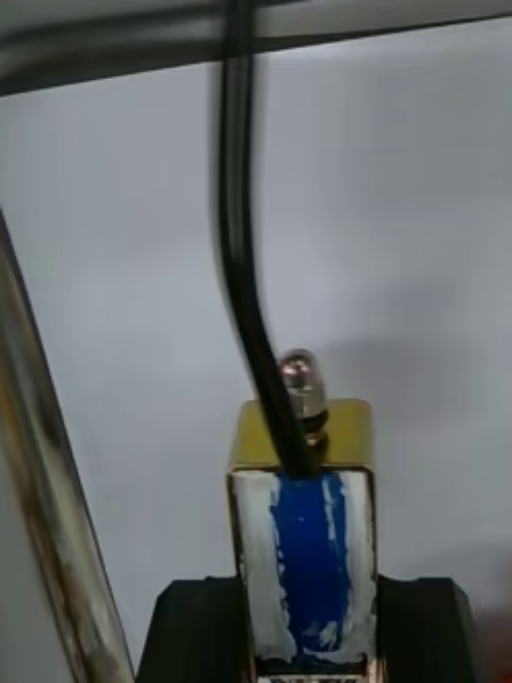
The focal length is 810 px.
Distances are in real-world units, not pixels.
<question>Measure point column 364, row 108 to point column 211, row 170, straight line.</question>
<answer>approx. 22 mm</answer>
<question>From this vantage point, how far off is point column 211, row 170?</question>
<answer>approx. 103 mm</answer>
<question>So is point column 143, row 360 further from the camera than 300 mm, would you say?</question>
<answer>no</answer>
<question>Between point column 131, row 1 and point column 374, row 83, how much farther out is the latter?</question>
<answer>approx. 23 mm</answer>
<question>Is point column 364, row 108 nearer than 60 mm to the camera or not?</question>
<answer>no</answer>
